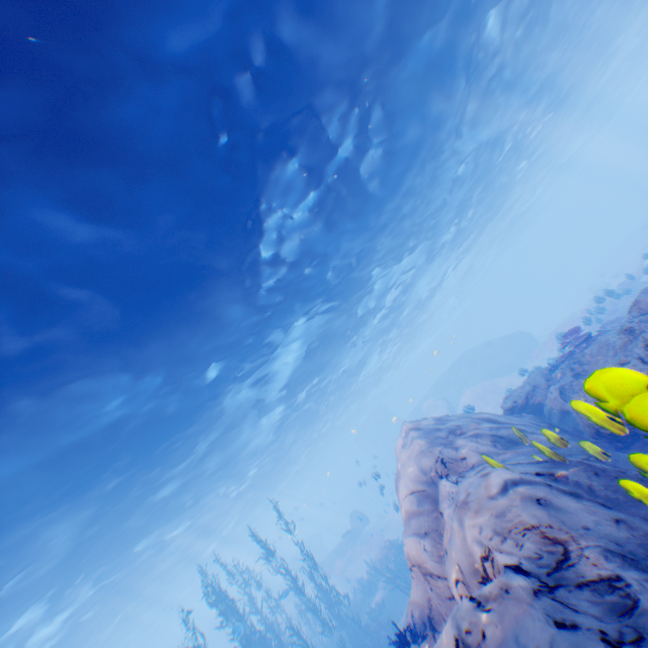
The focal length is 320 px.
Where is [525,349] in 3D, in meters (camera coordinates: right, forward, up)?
(22.52, 36.12, -2.88)

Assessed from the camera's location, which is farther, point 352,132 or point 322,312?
point 322,312

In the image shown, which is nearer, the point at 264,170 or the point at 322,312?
the point at 264,170

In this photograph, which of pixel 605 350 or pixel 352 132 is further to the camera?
pixel 352 132

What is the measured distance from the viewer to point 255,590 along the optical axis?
50500mm

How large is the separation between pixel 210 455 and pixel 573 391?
18188 millimetres

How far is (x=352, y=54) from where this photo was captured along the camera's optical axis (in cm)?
870

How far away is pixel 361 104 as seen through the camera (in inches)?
398

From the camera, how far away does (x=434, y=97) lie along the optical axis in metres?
12.7

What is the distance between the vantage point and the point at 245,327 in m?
13.4

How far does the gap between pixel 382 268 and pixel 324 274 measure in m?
6.17

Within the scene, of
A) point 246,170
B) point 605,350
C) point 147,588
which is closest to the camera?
point 246,170

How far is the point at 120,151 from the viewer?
6305mm

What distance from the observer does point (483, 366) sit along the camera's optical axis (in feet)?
122

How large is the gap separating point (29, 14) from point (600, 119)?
60388mm

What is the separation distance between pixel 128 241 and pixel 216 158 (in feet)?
9.38

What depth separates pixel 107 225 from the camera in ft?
22.9

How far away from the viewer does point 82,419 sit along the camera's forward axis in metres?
10.1

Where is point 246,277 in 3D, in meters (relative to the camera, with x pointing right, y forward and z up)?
(-2.73, 11.41, 1.62)

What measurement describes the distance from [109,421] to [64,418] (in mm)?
1653

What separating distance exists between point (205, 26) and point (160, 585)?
41994 mm

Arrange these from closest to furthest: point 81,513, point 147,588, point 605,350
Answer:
point 605,350
point 81,513
point 147,588

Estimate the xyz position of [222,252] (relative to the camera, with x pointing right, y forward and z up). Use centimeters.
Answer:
(-309, 984, 217)
